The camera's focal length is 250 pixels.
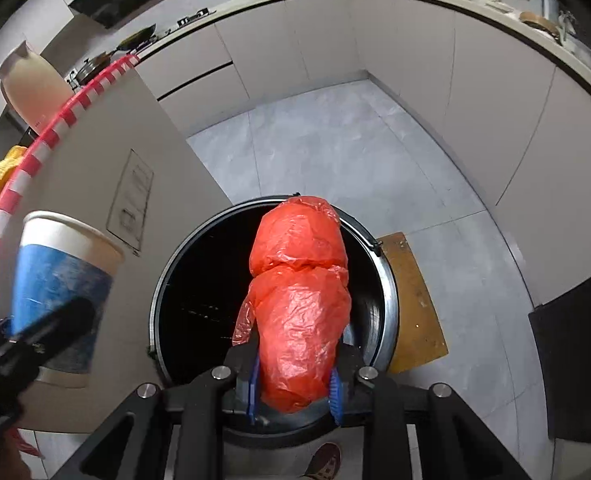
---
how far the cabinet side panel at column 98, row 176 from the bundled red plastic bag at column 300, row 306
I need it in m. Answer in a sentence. distance from the cabinet side panel at column 98, row 176 to the bundled red plastic bag at column 300, row 306 is roughly 0.372 meters
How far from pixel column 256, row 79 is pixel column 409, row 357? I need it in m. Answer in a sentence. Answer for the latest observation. The 3D distance between pixel column 409, row 357 and pixel column 256, row 79 comes to 1.770 meters.
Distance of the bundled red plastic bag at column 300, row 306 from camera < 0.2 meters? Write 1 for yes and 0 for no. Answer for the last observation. 1
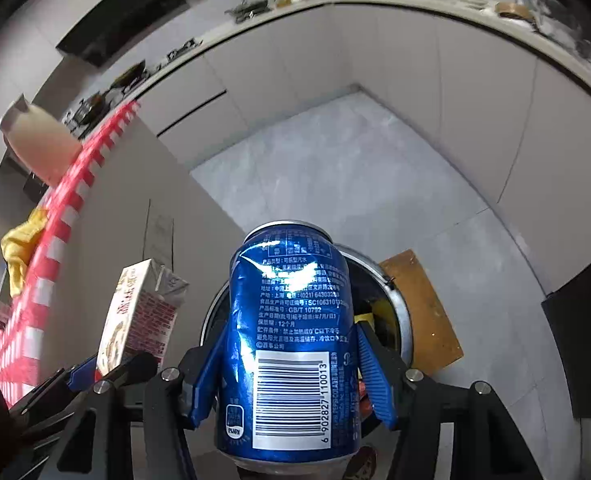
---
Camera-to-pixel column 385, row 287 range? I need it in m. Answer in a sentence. The camera's distance to pixel column 385, row 287 comes out to 0.238 meters.
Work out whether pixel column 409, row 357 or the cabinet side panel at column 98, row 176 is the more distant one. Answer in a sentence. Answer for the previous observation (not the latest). In terms of distance to the camera, between pixel column 409, row 357 and the cabinet side panel at column 98, row 176 the larger belongs to pixel column 409, row 357.
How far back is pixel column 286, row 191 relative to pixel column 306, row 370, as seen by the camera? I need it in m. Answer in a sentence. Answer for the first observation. Subtracting the depth of pixel column 306, row 370 from that of pixel column 286, row 191 gives 1.085 meters.
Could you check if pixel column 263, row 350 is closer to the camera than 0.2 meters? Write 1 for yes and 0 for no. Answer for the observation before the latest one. 1
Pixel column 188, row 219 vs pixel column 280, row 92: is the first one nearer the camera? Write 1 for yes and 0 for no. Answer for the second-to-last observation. 1
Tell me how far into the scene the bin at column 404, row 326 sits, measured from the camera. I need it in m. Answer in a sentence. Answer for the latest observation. The depth at the bin at column 404, row 326 is 0.215 meters.
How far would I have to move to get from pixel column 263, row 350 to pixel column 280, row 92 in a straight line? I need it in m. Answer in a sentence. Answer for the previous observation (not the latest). The actual distance between pixel column 263, row 350 and pixel column 280, row 92 is close to 1.870 meters.
